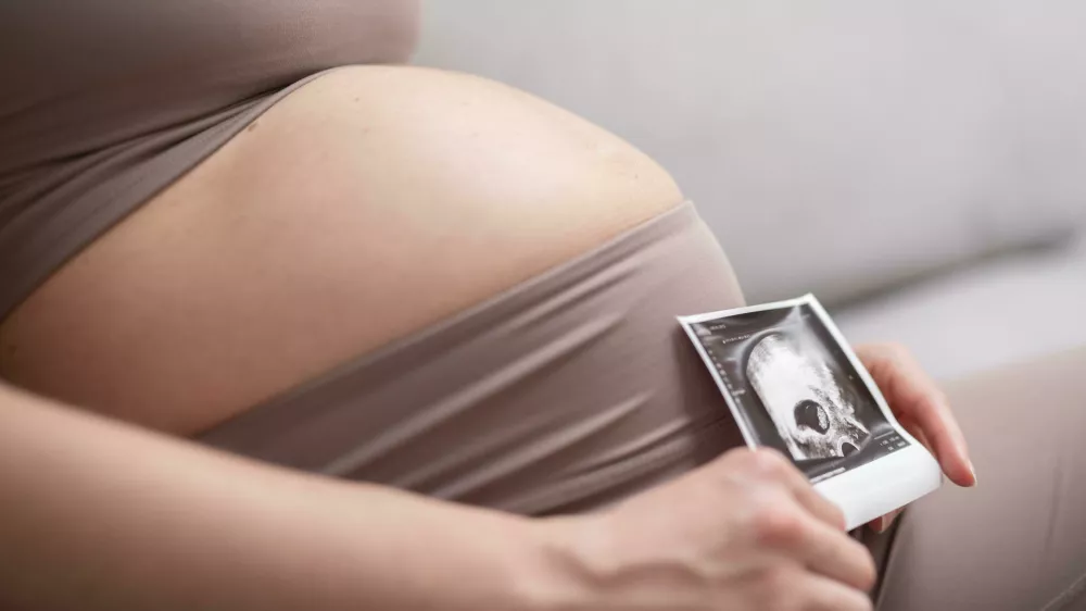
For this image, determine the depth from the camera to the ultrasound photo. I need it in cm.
46.5 cm
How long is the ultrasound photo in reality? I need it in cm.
10.0 cm
